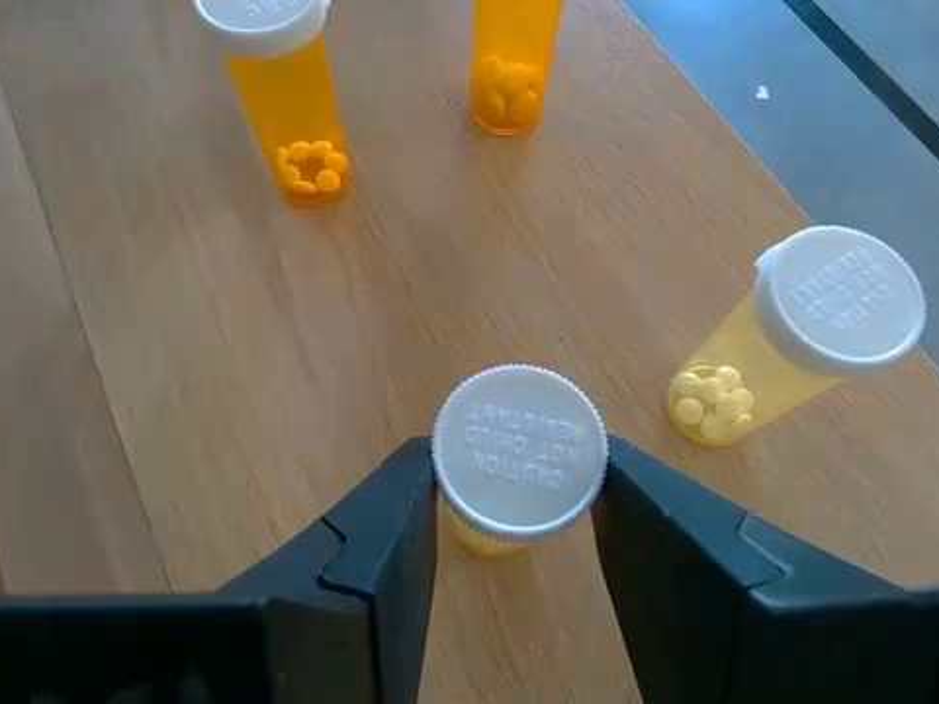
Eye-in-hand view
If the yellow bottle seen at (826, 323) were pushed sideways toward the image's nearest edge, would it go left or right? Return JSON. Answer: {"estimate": "right"}
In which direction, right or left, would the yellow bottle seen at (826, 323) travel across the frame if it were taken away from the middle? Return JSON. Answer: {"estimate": "right"}
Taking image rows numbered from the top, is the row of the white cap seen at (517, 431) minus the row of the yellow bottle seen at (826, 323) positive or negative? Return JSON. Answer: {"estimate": "positive"}
